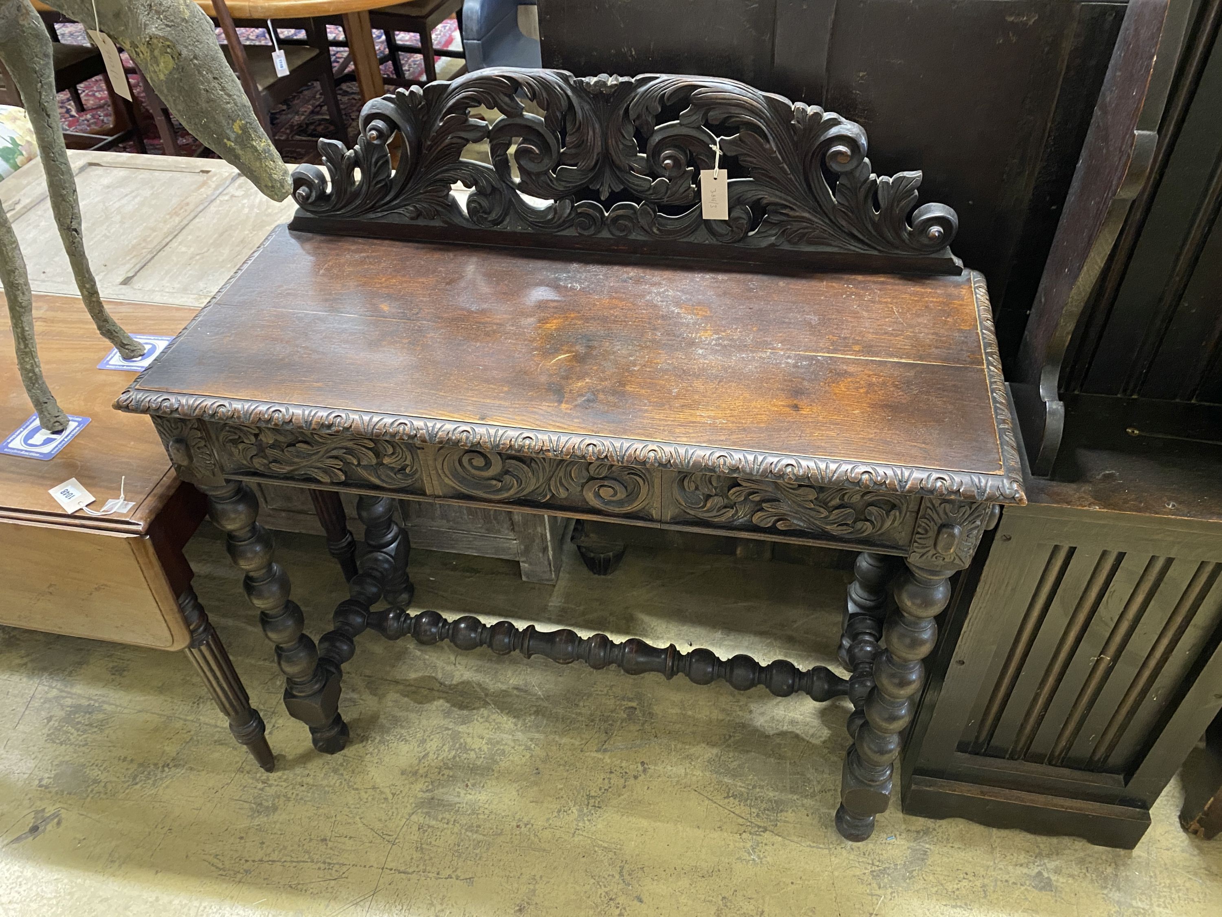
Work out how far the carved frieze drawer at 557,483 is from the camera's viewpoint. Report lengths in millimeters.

It's about 1506 millimeters away.

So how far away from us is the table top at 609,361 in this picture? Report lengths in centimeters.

Roughly 153.1 centimeters from the viewpoint.

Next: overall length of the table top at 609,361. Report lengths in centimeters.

Roughly 103.4 centimeters at its longest.

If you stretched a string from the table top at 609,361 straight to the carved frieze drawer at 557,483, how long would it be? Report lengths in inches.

About 6.7 inches, straight-line.

